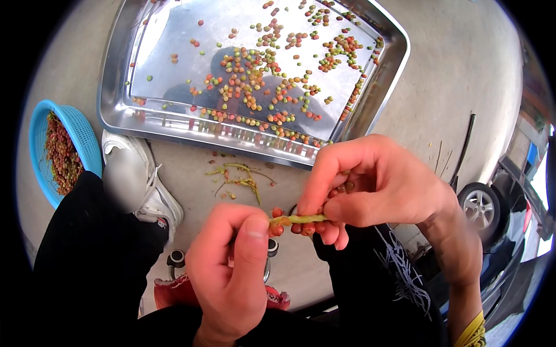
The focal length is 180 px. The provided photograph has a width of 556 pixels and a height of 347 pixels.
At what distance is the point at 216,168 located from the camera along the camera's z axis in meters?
0.326

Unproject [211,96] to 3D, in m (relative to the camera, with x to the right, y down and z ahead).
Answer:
(-0.122, -0.129, 0.243)

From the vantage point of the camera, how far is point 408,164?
104 millimetres

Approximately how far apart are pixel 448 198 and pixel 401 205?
7.1 centimetres

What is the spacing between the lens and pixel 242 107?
0.271m

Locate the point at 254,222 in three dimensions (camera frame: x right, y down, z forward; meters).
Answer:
(-0.021, 0.028, 0.105)

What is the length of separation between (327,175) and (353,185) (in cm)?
3.5

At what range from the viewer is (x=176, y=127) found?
259mm

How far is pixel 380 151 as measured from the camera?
110 mm

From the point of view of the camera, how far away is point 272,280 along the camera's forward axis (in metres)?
0.758

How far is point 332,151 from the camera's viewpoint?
4.45 inches

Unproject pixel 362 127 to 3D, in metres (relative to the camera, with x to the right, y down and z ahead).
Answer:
(0.150, -0.103, 0.333)

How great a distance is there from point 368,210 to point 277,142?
0.857 ft

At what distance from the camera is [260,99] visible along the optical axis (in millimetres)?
272

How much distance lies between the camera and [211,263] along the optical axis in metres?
0.094
